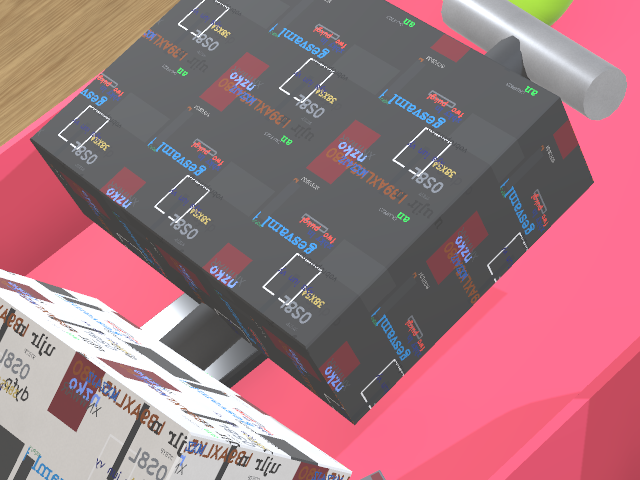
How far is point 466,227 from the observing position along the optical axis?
2.794 ft

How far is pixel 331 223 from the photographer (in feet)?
2.804

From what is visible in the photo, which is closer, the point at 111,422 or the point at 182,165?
the point at 111,422

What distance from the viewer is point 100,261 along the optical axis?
1.064 metres

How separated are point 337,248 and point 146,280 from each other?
21.8 cm

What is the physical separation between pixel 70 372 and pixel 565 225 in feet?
1.066

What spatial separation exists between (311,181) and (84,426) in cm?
19.6

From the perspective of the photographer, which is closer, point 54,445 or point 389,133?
point 54,445

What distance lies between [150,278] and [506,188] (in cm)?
25.2

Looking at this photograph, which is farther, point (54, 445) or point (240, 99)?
point (240, 99)

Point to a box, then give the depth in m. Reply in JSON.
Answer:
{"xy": [319, 177], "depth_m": 0.873}

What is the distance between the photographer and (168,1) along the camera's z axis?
10.506 ft

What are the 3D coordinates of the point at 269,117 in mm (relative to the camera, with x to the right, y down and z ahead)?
(-23, -56, 907)

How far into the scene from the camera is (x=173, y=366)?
0.802m

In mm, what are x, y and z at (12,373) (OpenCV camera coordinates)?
(-117, 51, 752)

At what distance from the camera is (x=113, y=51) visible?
10.276 feet

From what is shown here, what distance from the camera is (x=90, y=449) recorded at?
2.358 ft

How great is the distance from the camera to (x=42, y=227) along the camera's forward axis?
1071mm
